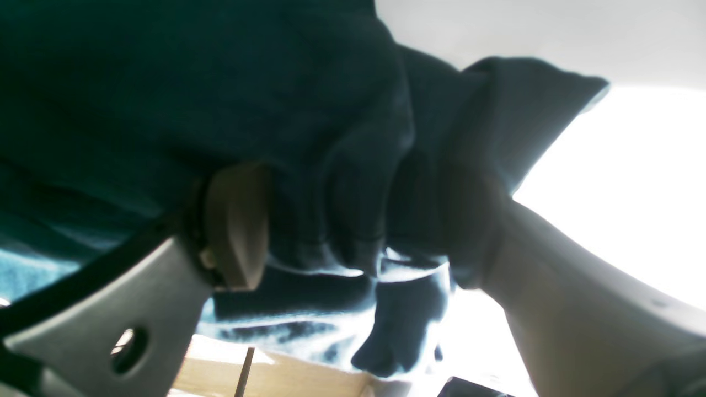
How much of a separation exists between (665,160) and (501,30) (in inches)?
5.37

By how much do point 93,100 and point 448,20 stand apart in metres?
0.152

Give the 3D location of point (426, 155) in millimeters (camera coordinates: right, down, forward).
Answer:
(24, -14, 100)

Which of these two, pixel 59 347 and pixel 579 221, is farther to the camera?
pixel 579 221

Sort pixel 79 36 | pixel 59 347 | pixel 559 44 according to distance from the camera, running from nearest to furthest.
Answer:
pixel 59 347, pixel 79 36, pixel 559 44

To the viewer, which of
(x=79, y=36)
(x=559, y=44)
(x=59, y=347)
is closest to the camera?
(x=59, y=347)

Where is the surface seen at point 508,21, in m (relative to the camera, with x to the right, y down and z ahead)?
(0.077, -0.088, 0.150)

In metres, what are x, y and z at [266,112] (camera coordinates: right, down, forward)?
(-0.029, -0.029, 0.102)

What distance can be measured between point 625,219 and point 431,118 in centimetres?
17.6

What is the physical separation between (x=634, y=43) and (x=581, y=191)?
84 mm

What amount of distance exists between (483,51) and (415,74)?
0.077 metres

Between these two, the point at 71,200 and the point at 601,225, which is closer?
the point at 71,200

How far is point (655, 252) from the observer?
0.199 meters

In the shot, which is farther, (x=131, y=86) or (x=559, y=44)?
(x=559, y=44)

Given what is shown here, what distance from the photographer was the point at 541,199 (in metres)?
0.178

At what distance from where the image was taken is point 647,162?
7.13 inches

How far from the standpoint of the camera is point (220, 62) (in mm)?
100

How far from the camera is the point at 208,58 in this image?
0.100 m

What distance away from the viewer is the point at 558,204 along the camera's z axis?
18.0 cm

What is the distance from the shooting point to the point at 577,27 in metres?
0.155

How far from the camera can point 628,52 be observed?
0.533 feet

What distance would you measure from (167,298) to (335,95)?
75 millimetres

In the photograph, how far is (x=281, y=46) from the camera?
10.0cm
